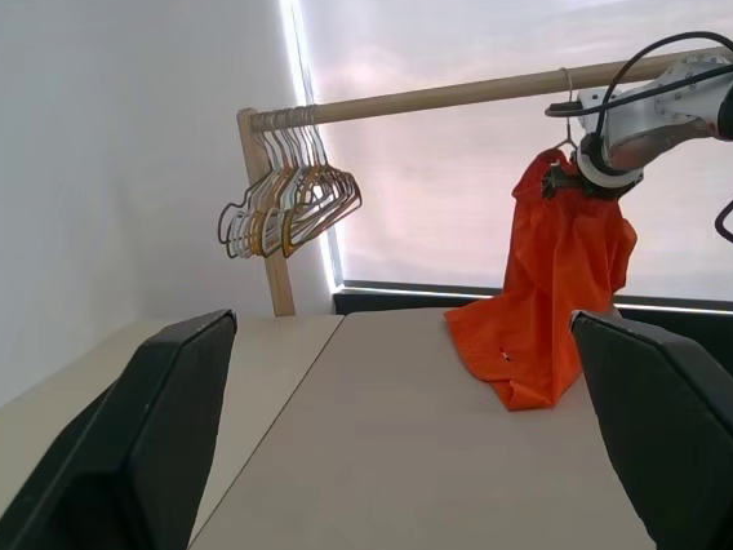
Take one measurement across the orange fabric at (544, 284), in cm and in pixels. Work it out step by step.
True span ≈ 23.4 cm
Opposite edges: (490, 383), (592, 199)
Apparent span = sqrt((592 - 490)^2 + (383 - 199)^2) = 210 px
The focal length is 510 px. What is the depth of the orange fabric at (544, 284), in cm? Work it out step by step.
Distance = focal length * true span / apparent span = 510 * 23.4 / 210 = 56.8 cm
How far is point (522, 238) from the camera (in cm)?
61.8
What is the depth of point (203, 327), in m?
0.090
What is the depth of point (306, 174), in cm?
78.5
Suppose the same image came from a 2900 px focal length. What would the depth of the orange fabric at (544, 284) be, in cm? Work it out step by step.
Distance = focal length * true span / apparent span = 2900 * 23.4 / 210 = 323.1 cm
